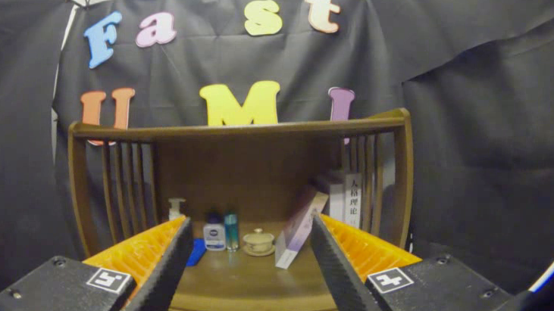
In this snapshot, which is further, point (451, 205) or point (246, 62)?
point (246, 62)

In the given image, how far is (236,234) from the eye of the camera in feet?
2.107

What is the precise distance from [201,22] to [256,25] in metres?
0.269

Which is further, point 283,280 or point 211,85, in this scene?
point 211,85

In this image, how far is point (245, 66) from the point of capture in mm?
981

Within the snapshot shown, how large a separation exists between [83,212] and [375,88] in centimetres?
117.3

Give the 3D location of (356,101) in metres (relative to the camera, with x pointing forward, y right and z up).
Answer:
(1.037, 0.364, 0.266)

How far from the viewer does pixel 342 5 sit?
3.336 feet

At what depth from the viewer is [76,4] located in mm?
804

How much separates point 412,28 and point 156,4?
1285 millimetres

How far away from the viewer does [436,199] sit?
778 mm

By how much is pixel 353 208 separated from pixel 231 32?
98.8 centimetres

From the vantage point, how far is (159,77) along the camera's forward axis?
936 mm

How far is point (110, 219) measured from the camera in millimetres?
421

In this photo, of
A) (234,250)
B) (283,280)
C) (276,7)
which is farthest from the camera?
(276,7)

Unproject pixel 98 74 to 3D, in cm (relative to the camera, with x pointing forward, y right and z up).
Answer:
(89.3, -87.0, 42.4)

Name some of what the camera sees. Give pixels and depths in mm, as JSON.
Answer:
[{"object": "pump bottle", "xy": [176, 207], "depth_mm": 582}, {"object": "slim teal bottle", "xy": [232, 230], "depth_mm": 634}, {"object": "white book", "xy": [349, 199], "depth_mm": 492}, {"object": "tilted box", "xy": [298, 231], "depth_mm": 513}, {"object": "countertop", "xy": [239, 284], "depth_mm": 457}]

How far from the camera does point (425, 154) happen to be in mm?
852
